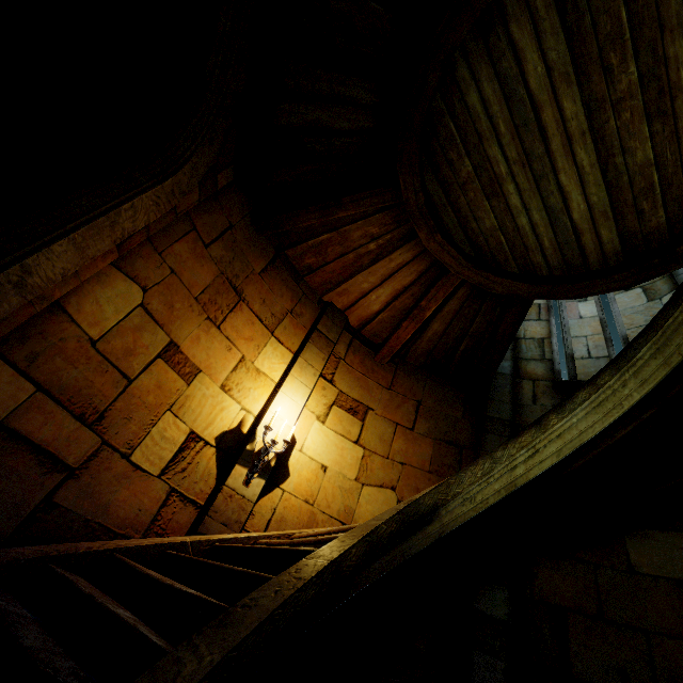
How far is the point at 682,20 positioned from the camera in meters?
2.80

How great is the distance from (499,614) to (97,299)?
232 inches

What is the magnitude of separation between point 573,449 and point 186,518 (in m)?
4.15

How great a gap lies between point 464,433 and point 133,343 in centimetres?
534

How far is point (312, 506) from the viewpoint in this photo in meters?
4.82

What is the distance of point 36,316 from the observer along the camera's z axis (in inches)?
118

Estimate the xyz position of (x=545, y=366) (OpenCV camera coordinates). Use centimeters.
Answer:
(415, 51, 693)

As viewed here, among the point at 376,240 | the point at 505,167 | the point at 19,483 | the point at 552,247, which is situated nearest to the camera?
the point at 19,483

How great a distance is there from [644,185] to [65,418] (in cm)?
628

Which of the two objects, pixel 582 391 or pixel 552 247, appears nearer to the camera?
pixel 582 391

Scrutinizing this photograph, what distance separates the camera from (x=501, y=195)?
13.6 feet

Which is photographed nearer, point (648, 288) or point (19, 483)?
point (19, 483)

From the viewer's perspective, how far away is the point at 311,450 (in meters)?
5.21

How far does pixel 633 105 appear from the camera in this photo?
3229mm

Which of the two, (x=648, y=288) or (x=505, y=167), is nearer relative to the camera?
(x=505, y=167)

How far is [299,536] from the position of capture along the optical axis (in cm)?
395

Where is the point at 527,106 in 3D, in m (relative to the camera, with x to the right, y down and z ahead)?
(1.90, -2.40, 3.49)

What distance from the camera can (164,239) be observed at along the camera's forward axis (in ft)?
13.5

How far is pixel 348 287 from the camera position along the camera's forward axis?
6.25 metres

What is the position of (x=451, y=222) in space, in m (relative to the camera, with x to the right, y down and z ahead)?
(1.47, -1.58, 4.55)

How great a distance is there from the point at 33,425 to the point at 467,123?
5.22m

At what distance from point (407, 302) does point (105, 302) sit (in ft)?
14.4

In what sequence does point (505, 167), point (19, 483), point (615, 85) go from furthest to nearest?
point (505, 167) → point (615, 85) → point (19, 483)
